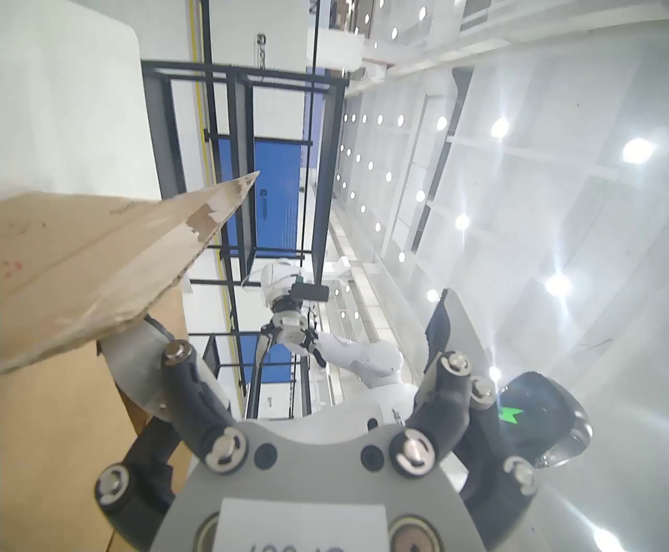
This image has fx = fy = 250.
The depth at the spot at pixel (125, 69) is 1.4 ft.
The distance between the lens and the spot at pixel (388, 57) is 15.1 ft.
The depth at the spot at pixel (333, 266) is 22.6 ft.
